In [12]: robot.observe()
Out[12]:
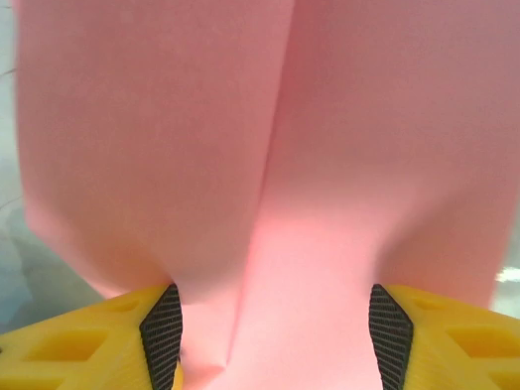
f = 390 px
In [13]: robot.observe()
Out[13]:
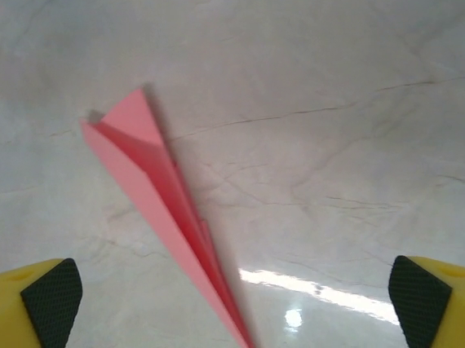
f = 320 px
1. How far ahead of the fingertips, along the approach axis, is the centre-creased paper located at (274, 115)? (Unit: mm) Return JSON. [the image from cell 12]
{"result_mm": 8}
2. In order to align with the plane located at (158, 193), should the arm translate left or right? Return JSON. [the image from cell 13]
{"result": "left"}
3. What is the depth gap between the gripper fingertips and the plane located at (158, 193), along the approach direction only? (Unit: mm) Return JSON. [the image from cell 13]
{"result_mm": 119}
